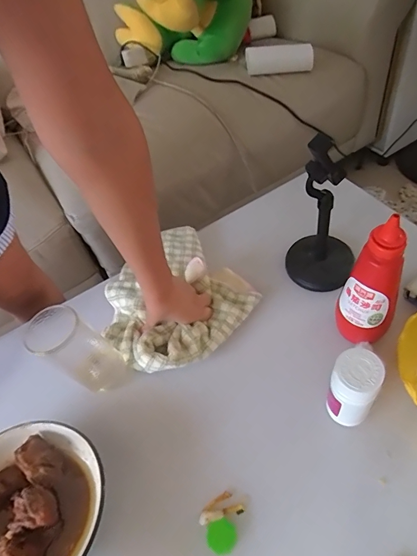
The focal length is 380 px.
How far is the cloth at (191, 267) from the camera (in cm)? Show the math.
Edge pixels: (230, 269), (132, 368)
Physical size ≈ 21.4 cm
Size in the image = √((230 - 132)² + (368 - 269)²) = 139 px
Distance = focal length · physical size / size in the image = 380 · 21.4 / 139 = 58.5 cm
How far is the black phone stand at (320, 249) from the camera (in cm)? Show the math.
Edge pixels: (330, 138), (300, 287)
Physical size ≈ 21.9 cm
Size in the image = √((330 - 300)² + (287 - 138)²) = 152 px
Distance = focal length · physical size / size in the image = 380 · 21.9 / 152 = 54.8 cm
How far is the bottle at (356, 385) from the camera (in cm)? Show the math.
Edge pixels: (368, 344), (341, 425)
Physical size ≈ 10.0 cm
Size in the image = √((368 - 341)² + (425 - 344)²) = 85 px
Distance = focal length · physical size / size in the image = 380 · 10.0 / 85 = 44.7 cm
